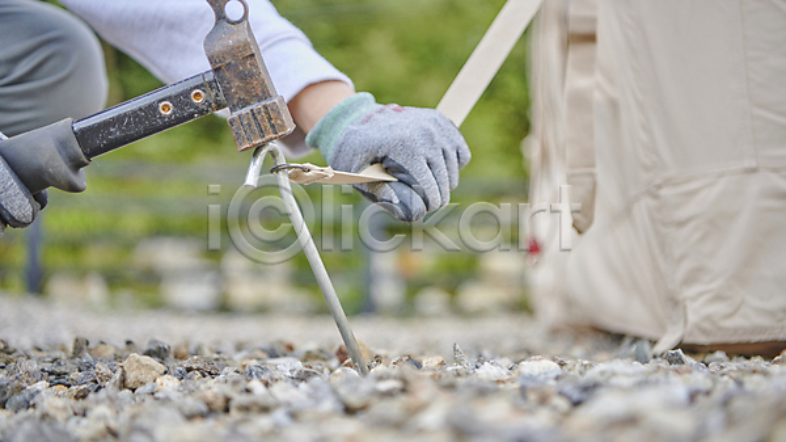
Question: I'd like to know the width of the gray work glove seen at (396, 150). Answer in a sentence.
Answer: The gray work glove seen at (396, 150) measures 3.4 in across.

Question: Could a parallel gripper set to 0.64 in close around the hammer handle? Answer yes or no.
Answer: no

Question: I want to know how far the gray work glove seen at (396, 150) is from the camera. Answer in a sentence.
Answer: The range from the camera to the gray work glove seen at (396, 150) is 26.1 in.

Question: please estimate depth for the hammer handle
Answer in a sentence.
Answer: Looking through the camera, the hammer handle is about 23.7 in away.

